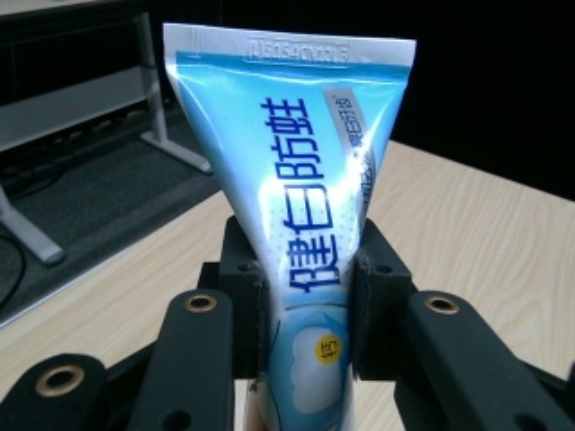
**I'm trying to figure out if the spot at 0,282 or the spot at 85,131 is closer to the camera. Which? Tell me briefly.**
Going with the spot at 0,282.

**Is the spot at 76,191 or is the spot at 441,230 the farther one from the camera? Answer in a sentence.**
The spot at 76,191 is the more distant one.

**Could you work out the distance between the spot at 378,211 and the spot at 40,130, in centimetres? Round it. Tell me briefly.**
Close to 145 cm.

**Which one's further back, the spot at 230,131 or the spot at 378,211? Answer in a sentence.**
The spot at 378,211 is further.

